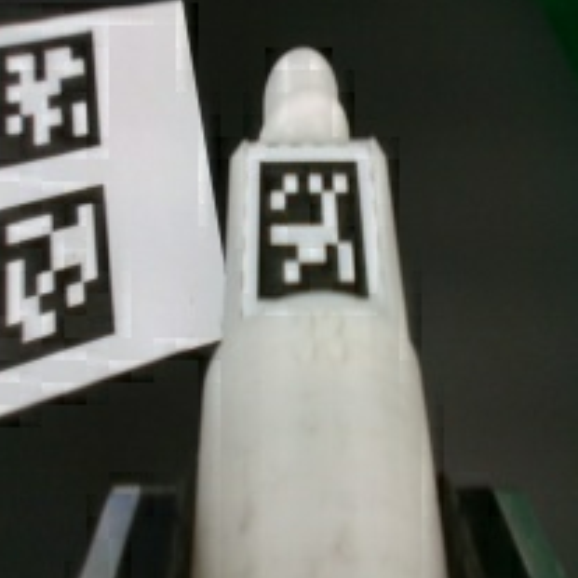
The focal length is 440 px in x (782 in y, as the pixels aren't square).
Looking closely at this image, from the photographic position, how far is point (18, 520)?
0.526 ft

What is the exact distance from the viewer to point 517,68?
0.889ft

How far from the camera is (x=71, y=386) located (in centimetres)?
17.7

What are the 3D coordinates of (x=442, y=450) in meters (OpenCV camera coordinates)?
(0.066, 0.039, 0.190)

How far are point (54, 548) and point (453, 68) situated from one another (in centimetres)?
24.7

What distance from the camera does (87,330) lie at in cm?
18.6

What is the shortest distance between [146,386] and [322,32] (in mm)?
157

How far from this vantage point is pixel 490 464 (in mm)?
191

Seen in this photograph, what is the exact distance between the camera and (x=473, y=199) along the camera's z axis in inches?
9.28

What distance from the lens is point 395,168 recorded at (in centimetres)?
23.6

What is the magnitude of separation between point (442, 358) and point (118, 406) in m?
0.142

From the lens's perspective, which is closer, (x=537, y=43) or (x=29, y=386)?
(x=29, y=386)

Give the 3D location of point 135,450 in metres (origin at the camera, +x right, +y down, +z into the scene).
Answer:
(-0.060, 0.036, 0.173)

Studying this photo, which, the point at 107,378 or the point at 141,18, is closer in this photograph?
the point at 107,378

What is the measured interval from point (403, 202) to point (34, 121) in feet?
0.605

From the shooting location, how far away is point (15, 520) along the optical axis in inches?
6.31

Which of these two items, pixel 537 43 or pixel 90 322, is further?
pixel 537 43
